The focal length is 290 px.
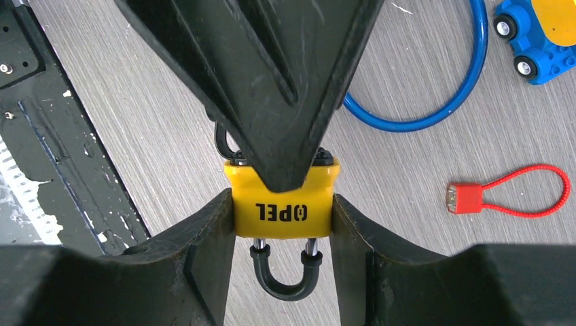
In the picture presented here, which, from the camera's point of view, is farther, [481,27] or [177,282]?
[481,27]

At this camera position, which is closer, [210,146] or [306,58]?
[306,58]

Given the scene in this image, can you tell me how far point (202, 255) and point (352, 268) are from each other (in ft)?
0.148

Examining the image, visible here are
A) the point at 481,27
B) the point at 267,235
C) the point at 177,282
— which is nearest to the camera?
the point at 177,282

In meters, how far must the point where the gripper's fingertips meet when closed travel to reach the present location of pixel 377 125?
0.210

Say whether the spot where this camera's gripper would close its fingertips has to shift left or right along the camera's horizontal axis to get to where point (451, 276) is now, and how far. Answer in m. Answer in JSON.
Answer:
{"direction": "right", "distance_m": 0.027}

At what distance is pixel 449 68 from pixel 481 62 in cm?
3.0

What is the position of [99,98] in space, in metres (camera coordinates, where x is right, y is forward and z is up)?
(-0.221, 0.339, 0.076)

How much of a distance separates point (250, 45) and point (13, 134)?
0.414 m

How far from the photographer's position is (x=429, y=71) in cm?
32.4

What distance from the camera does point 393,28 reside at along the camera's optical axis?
0.317 m

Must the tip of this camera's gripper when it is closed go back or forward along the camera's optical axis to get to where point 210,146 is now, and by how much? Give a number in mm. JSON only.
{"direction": "forward", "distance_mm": 195}

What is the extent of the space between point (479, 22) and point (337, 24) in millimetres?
319

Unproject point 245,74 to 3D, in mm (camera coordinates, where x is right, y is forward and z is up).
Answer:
(-13, 83, 25)

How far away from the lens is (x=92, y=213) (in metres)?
0.362

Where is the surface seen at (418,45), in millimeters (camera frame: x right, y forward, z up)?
(141, 319, 129)

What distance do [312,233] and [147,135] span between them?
287mm

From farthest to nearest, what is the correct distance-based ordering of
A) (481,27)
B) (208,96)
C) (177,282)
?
(481,27) → (208,96) → (177,282)

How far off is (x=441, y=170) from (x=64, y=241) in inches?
18.59

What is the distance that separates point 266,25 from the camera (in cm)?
7.6

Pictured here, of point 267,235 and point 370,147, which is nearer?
point 267,235

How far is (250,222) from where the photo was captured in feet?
0.416

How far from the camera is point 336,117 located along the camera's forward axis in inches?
13.20

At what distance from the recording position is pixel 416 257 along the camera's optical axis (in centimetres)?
6.8

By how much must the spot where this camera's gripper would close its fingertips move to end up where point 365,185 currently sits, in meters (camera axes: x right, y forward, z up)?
(0.092, 0.199, -0.008)

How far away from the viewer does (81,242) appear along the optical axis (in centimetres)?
36.7

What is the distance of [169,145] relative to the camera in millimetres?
346
